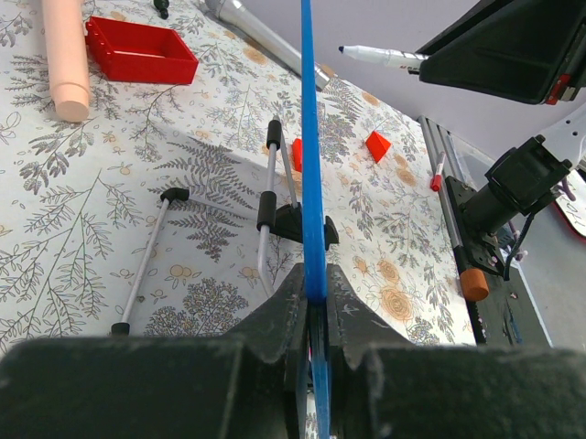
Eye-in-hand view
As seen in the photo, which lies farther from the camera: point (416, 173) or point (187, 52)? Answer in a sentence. Point (416, 173) is the farther one.
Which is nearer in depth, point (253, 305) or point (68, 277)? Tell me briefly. Should be point (68, 277).
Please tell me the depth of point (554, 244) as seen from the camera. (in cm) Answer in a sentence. I'd estimate 70.8 centimetres.
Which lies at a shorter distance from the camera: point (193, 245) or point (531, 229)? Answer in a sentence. That would be point (193, 245).
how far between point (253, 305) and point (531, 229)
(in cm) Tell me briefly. Estimated: 61.1 centimetres.
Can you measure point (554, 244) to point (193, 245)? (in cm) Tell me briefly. Somewhere around 68.9 centimetres.
